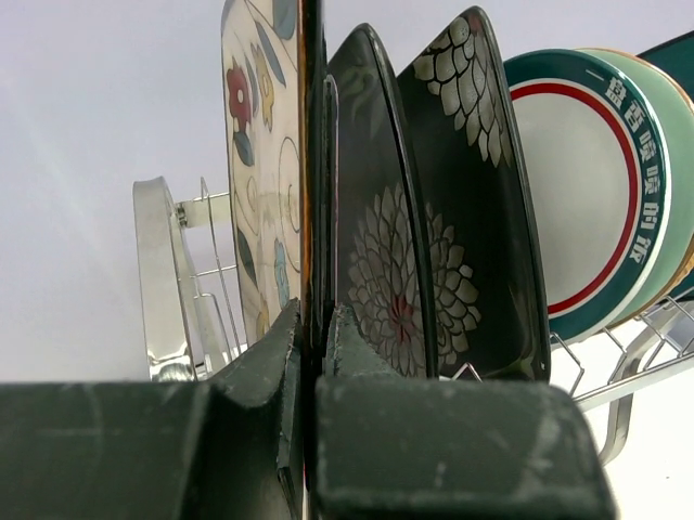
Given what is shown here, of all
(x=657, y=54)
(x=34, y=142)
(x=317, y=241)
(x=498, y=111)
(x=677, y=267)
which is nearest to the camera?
(x=317, y=241)

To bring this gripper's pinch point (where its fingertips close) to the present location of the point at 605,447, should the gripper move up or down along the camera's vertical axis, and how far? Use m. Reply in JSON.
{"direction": "down", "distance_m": 0.181}

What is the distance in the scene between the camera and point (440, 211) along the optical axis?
27.3 cm

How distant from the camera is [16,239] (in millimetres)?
396

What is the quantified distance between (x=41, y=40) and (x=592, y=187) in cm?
39.0

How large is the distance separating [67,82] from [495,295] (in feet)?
1.16

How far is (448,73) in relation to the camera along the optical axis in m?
0.23

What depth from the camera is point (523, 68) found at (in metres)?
0.28

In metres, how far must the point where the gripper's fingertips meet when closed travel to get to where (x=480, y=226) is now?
0.12

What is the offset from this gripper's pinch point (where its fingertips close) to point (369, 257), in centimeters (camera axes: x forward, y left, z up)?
(10.6, -2.3, 2.1)

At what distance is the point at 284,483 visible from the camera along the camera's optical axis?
0.07 meters

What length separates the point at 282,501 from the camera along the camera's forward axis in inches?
3.01

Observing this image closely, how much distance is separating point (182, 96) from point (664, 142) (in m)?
0.36

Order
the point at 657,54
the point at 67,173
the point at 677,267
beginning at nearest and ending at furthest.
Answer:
1. the point at 677,267
2. the point at 657,54
3. the point at 67,173

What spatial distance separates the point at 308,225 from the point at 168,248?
0.585ft

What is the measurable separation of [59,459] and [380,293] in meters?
0.22

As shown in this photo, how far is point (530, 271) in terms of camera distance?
0.20 meters

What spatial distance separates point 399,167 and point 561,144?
0.15 meters

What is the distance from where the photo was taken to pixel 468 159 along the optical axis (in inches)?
9.31

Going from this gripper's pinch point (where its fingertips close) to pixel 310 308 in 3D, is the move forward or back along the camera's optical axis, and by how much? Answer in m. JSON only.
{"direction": "back", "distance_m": 0.040}

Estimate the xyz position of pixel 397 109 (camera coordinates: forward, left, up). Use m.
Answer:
(0.176, -0.024, 0.064)

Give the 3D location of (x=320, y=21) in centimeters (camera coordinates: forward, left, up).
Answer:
(8.3, 0.4, 4.8)

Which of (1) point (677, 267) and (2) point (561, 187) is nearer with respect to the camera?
(1) point (677, 267)

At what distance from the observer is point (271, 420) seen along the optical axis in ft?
0.20

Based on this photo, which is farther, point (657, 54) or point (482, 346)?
point (657, 54)

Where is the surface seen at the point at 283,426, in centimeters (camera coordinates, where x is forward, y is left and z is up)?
(7.3, 0.9, -2.8)

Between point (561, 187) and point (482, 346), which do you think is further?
point (561, 187)
